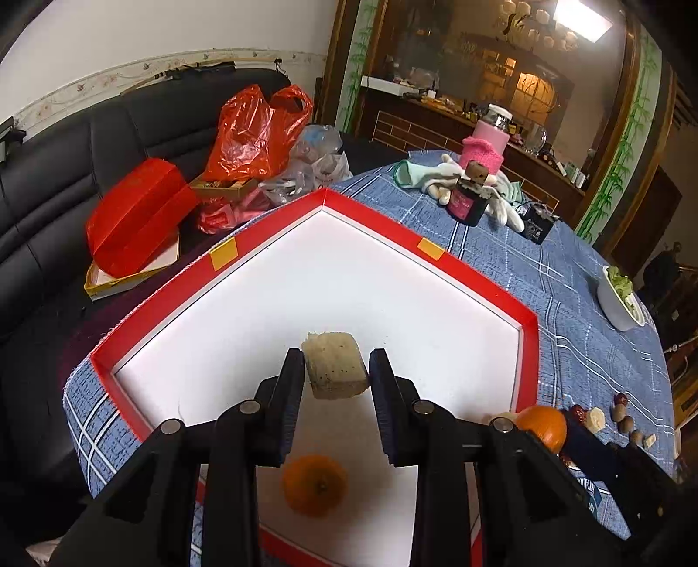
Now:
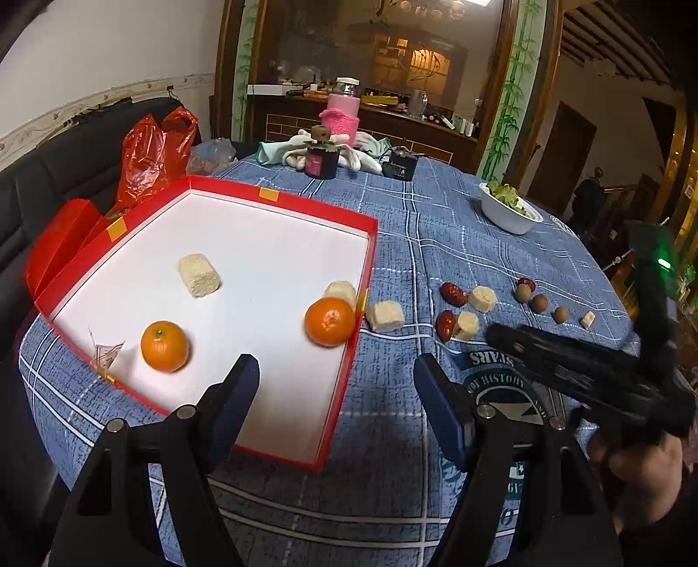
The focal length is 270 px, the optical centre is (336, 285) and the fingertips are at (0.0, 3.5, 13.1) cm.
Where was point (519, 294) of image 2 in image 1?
[616, 413]
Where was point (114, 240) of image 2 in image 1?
[218, 268]
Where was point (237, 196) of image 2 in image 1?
[385, 235]
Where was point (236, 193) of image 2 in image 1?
[384, 231]
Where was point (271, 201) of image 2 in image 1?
[430, 257]
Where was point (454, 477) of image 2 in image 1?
out of view
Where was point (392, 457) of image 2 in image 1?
out of view
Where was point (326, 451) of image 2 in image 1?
out of view
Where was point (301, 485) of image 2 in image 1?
out of view
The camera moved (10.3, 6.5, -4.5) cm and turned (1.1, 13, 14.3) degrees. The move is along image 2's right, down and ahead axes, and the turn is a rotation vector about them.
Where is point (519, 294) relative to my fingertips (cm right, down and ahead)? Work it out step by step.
In image 1: (616, 413)
Lens distortion: too large to triangulate
Depth ≈ 27.4 cm
Right of the camera ≈ 22.5 cm
Down from the camera ≈ 1.0 cm
Offset = (right, down, depth) − fingertips = (22.5, 1.0, 27.4) − (0.0, 3.5, 13.1) = (22.5, -2.5, 14.3) cm
Between the fingers? no
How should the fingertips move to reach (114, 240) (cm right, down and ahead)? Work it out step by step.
In image 1: (218, 268)
Lens distortion: too large to triangulate
Depth ≈ 20.7 cm
Right of the camera ≈ -23.1 cm
Down from the camera ≈ -4.7 cm
Offset = (right, down, depth) − fingertips = (-23.1, -4.7, 20.7) − (0.0, 3.5, 13.1) = (-23.1, -8.2, 7.6) cm
Between the fingers? no
